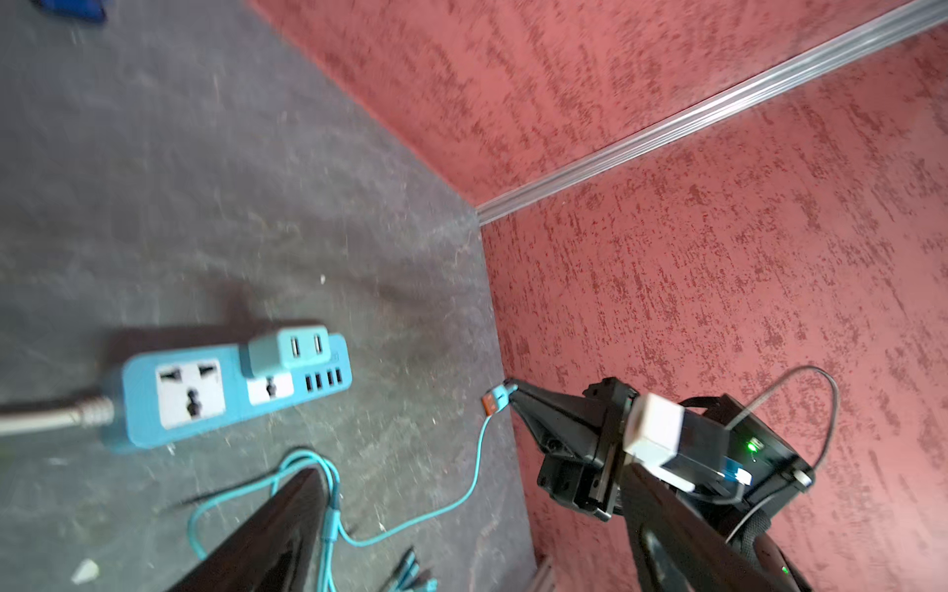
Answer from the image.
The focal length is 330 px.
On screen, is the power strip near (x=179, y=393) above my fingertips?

Yes.

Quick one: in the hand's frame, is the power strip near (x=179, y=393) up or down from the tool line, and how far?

Move the gripper 5.3 centimetres down.

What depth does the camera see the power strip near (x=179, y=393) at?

About 20.2 centimetres from the camera.

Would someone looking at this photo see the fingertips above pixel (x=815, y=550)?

Yes.

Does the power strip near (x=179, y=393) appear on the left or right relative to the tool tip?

Confirmed: left.

